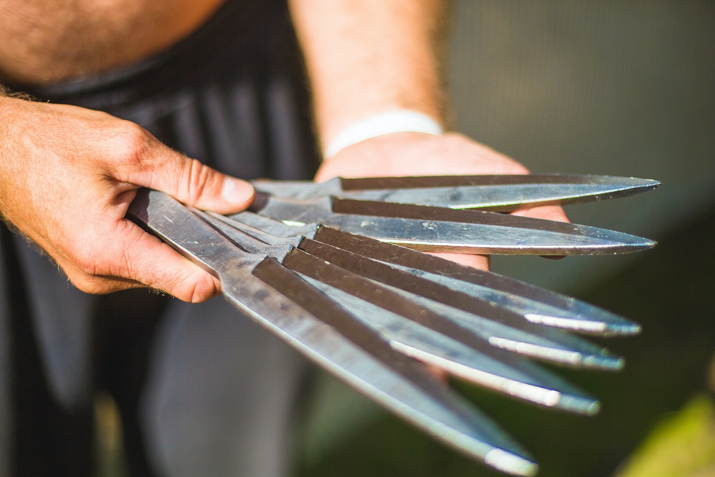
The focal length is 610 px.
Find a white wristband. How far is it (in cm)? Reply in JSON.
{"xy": [381, 128], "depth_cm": 35.1}
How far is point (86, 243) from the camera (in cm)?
22.9
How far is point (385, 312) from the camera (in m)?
0.195
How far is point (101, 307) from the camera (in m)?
0.336
